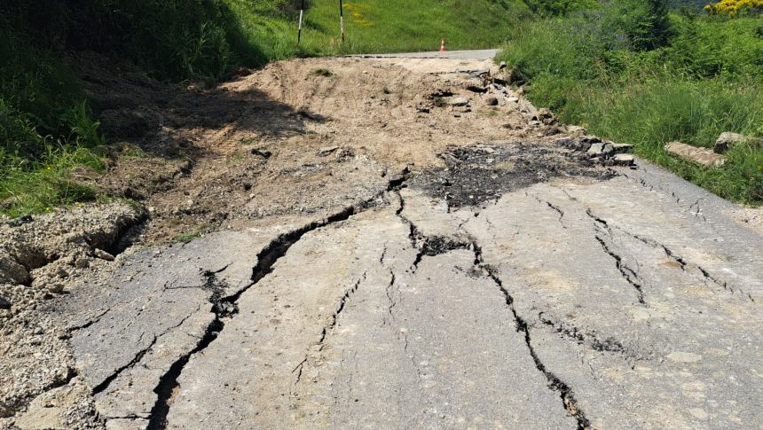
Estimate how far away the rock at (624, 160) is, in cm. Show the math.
Endpoints: (612, 159), (634, 159)
True span ≈ 24.0 cm
Span in the image = 634 - 612 = 22 px
Focal length ≈ 600 px
Depth = focal length · true span / span in the image = 600 · 24.0 / 22 = 654.5 cm
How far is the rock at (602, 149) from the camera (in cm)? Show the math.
Endpoints: (586, 151), (614, 148)
True span ≈ 31.5 cm
Span in the image = √((614 - 586)² + (151 - 148)²) = 28 px
Depth = focal length · true span / span in the image = 600 · 31.5 / 28 = 675.0 cm
